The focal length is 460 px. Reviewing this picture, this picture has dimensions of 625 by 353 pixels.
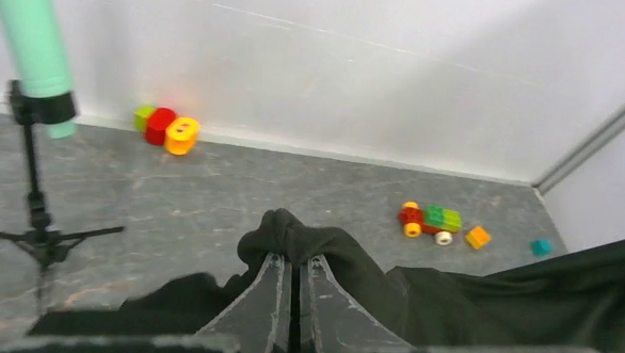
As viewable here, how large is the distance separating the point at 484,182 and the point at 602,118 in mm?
256

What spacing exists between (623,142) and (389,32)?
0.566 m

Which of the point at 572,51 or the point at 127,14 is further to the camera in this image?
the point at 572,51

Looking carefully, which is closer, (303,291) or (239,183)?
(303,291)

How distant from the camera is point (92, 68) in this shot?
2.253 ft

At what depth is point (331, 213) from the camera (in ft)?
2.599

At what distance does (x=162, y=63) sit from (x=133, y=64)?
0.043 m

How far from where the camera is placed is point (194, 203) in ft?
2.318

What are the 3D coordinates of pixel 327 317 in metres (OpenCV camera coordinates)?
(0.003, 0.026, 0.084)

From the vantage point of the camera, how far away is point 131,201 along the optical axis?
67.1cm

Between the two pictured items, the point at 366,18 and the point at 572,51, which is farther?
the point at 572,51

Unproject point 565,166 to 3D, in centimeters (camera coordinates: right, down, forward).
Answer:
(55.9, -2.1, 102.5)

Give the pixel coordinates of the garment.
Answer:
(325, 246)

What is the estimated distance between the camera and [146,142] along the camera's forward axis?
746 millimetres

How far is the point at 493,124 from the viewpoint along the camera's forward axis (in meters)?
0.906

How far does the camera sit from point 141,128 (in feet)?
2.461

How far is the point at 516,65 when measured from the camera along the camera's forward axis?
31.44 inches

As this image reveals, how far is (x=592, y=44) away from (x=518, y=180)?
356 mm
